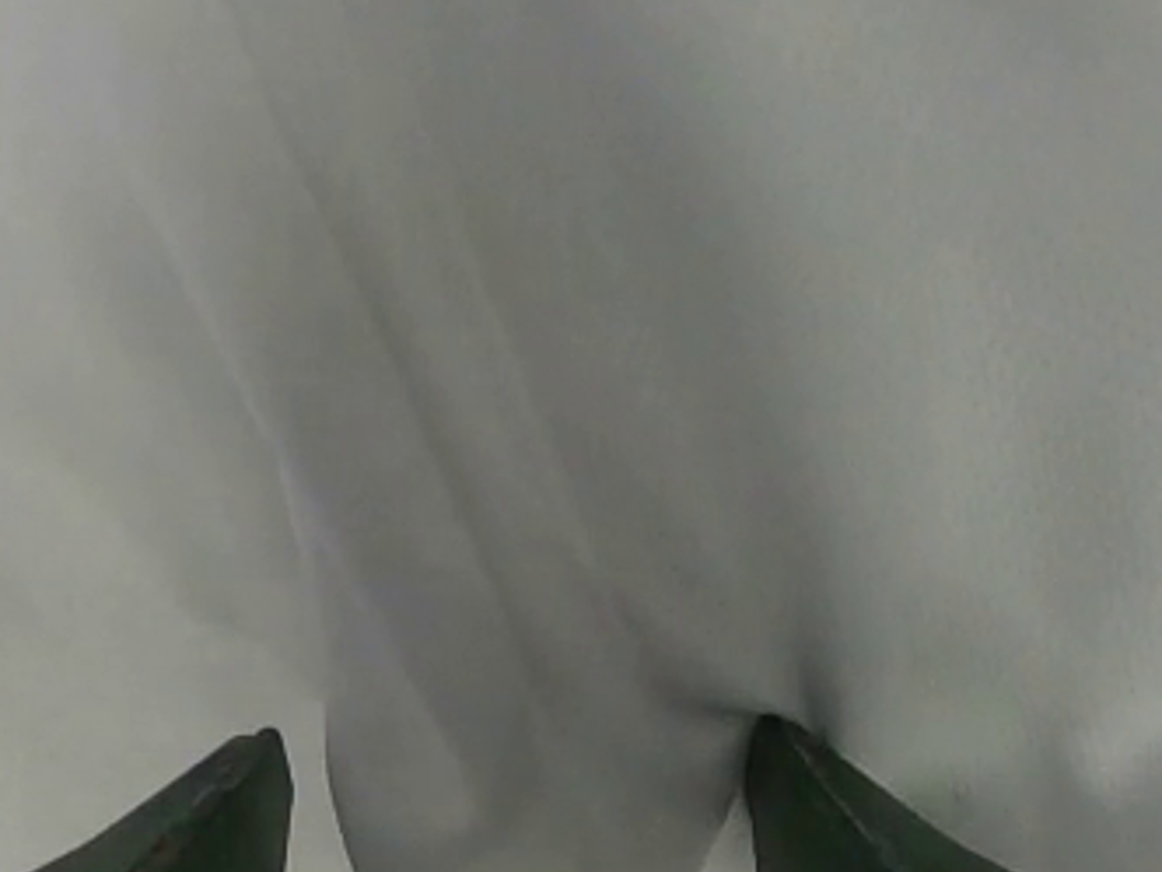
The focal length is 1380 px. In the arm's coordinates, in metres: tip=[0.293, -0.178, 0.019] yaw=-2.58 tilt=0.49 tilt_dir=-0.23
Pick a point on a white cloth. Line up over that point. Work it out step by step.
White cloth: at (789, 229)
Going straight down, the gripper lands at: (550, 706)
Error right in the picture ~ 0.023 m
Error up in the picture ~ 0.057 m
Picture right, in the arm's axes = (cos(yaw), sin(yaw)) = (cos(-2.58), sin(-2.58)) = (-0.846, -0.533)
Picture up, in the arm's axes = (-sin(yaw), cos(yaw)) = (0.533, -0.846)
Move = error right * picture right + error up * picture up = 0.023 * (-0.846, -0.533) + 0.057 * (0.533, -0.846) = (0.011, -0.060) m
Target = tip + move = (0.293, -0.178) + (0.011, -0.060) = (0.304, -0.238) m
Length of the move = sqrt(0.011**2 + (-0.060)**2) = 0.061 m
Lined up before the move (within 0.02 m)? 0.061 >= 0.02, so no
